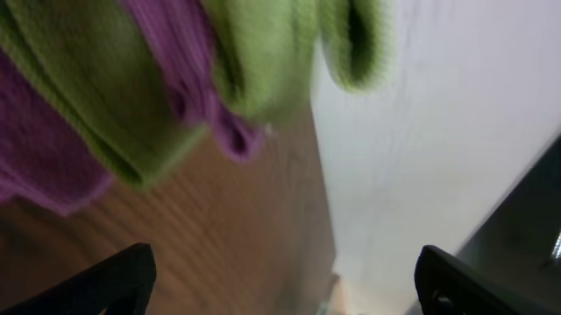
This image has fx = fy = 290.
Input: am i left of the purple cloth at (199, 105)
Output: No
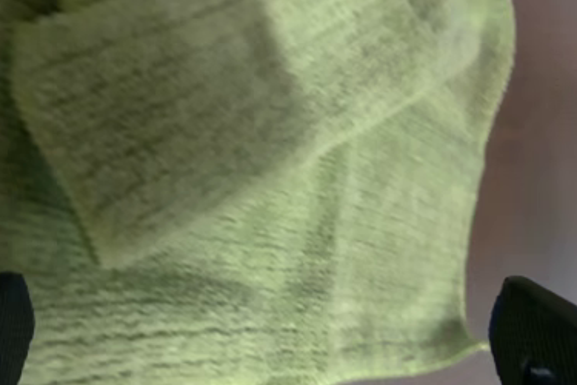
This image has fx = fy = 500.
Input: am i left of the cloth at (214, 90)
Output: No
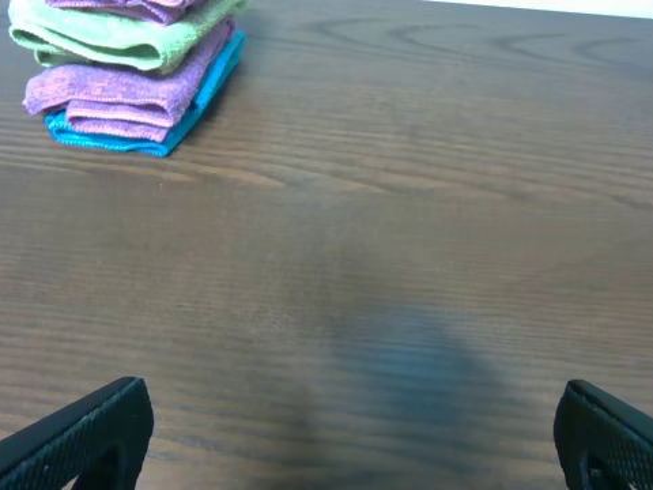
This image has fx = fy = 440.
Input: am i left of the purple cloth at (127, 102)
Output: No
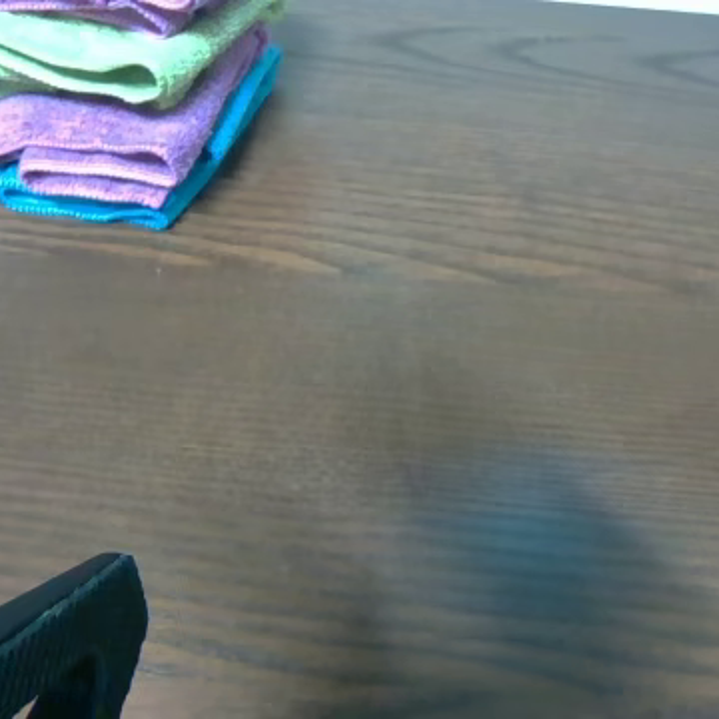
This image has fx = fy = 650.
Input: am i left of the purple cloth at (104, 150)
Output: No
